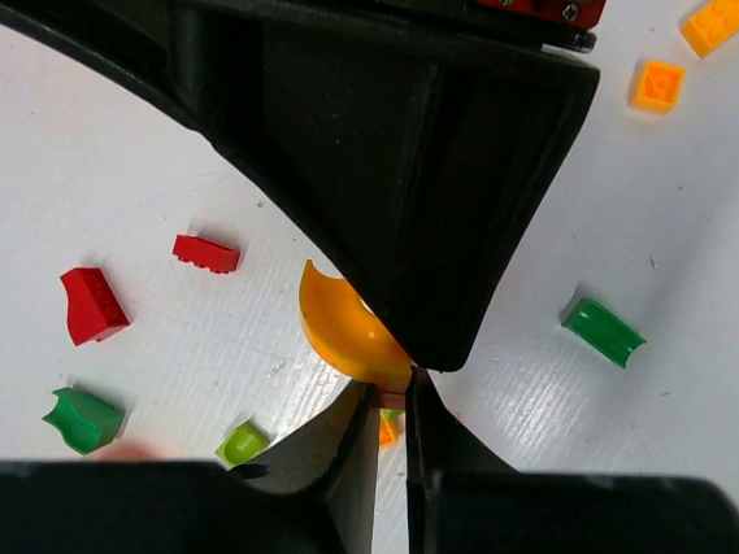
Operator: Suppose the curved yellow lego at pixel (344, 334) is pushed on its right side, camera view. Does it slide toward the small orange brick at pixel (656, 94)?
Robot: no
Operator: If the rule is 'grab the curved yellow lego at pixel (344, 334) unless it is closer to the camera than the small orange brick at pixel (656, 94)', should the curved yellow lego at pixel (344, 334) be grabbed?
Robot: no
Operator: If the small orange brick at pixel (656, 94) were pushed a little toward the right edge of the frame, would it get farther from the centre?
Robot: yes
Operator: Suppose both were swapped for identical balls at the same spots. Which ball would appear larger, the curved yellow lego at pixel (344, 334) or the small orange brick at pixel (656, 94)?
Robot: the curved yellow lego
